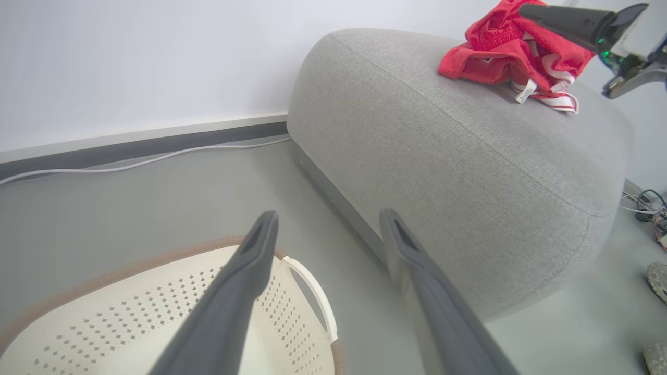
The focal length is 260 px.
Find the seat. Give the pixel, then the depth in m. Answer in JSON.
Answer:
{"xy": [443, 145], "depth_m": 0.338}

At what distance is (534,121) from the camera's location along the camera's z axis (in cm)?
34.2

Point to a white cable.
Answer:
[156, 159]

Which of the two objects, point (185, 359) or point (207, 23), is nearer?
point (185, 359)

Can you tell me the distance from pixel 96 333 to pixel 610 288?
1.187 metres

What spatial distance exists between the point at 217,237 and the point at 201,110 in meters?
0.327

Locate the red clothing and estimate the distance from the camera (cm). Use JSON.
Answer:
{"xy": [501, 51], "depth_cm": 34.2}

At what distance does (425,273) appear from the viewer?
0.250 ft

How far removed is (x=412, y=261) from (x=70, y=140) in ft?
2.277

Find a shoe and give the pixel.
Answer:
(657, 279)

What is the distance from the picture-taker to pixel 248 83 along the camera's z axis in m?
0.629

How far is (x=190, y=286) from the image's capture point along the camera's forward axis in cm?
35.6

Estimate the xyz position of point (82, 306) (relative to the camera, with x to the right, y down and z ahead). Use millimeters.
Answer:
(-275, 118, 259)

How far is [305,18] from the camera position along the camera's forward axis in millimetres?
588

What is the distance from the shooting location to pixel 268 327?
0.392 meters

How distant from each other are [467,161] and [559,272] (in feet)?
0.557

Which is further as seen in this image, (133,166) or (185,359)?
(133,166)

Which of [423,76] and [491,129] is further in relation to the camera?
[423,76]

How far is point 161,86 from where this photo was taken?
20.39 inches

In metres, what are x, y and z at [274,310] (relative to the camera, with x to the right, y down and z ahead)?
(-0.090, 0.167, 0.376)

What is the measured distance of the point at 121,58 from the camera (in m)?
0.439
